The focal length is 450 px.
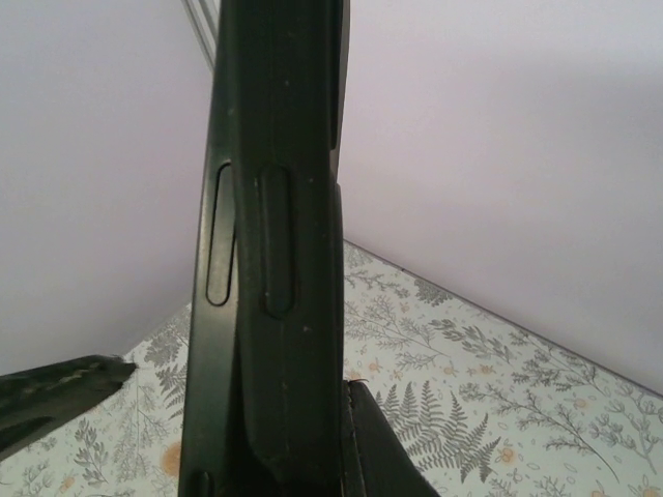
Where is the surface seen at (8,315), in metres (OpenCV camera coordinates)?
(-0.427, 0.088, 0.570)

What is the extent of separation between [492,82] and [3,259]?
1.943 feet

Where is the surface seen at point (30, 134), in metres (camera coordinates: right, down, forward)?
(-0.358, -0.136, 0.515)

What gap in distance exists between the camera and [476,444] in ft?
1.482

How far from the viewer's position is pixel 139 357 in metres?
0.637

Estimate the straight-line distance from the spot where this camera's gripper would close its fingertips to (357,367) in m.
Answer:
0.467

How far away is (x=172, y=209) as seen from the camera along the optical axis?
68.3 cm

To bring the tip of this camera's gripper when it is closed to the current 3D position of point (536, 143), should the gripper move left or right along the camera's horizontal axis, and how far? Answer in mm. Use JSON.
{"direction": "right", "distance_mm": 173}

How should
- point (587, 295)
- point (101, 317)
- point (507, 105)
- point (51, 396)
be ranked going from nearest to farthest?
point (51, 396), point (507, 105), point (587, 295), point (101, 317)

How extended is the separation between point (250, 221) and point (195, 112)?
2.161ft

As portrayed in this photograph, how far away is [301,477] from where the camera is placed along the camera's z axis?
0.187 feet

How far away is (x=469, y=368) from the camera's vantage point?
51.5 cm

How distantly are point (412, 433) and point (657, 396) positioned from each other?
245 mm

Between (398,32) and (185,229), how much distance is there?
0.459m

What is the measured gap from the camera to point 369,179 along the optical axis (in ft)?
1.915

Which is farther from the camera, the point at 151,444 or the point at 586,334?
the point at 151,444

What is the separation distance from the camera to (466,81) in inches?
15.25

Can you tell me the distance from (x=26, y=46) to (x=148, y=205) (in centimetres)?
24.5

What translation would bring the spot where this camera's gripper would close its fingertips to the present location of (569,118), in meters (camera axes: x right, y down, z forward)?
(0.183, -0.134, 0.249)

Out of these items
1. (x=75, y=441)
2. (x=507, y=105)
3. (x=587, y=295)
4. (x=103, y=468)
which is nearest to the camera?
(x=507, y=105)

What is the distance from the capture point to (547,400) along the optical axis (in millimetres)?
469

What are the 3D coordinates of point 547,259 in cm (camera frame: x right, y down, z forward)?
(21.7, 1.1, 45.2)

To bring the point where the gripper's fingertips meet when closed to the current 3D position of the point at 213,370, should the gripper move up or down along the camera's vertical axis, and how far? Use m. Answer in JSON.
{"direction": "up", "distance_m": 0.018}

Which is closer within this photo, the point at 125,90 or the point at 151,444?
the point at 151,444

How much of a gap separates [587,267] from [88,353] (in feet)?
2.240

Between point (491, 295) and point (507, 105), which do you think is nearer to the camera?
point (507, 105)

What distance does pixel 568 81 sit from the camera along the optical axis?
0.327 meters
